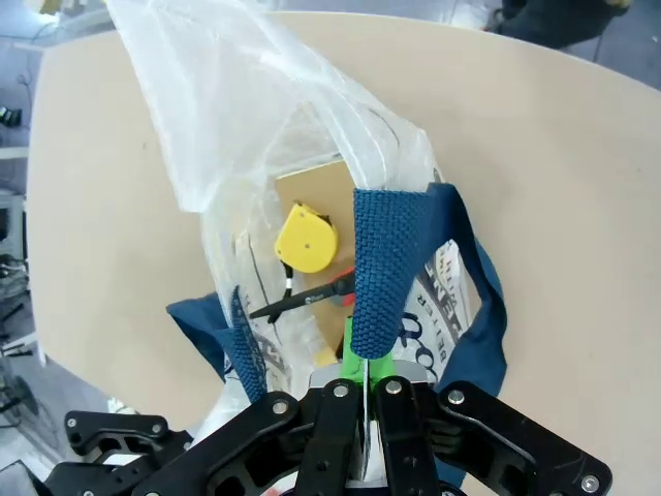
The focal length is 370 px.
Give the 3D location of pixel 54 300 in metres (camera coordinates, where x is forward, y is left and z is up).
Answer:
(0.536, 0.495, -0.081)

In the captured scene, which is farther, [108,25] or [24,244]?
[24,244]

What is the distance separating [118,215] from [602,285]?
598mm

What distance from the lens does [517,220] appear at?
1.100 ft

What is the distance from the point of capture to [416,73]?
33.1 cm

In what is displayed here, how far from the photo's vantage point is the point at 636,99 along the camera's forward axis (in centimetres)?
27.4

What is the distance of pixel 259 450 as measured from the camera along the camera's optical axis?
87mm

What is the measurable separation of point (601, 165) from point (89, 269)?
26.69 inches

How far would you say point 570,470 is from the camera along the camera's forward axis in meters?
0.067

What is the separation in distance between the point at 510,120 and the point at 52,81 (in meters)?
0.670

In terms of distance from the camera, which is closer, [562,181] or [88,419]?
[88,419]

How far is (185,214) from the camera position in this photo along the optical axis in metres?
0.423

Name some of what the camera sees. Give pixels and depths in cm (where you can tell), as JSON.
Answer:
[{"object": "navy strap", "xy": [381, 259], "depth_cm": 10.9}, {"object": "yellow tape measure", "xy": [305, 241]}, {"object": "brown card", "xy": [311, 186]}]

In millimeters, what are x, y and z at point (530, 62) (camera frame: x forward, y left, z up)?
(300, -197, 191)

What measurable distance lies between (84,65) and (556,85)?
24.40 inches

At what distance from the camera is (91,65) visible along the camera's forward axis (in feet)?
1.378

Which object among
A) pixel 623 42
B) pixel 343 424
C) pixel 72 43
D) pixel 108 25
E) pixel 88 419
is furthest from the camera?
pixel 108 25

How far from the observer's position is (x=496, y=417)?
0.291ft
